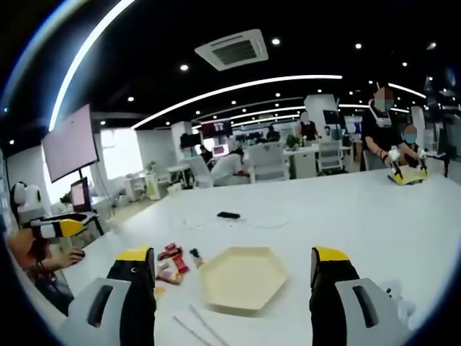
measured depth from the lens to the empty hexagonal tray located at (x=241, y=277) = 0.318 meters
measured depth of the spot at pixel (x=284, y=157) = 1.958 meters
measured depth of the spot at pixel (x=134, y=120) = 4.495 meters
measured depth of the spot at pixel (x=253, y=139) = 4.678 meters
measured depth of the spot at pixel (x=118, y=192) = 4.030 meters
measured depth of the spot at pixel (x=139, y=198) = 4.256 meters
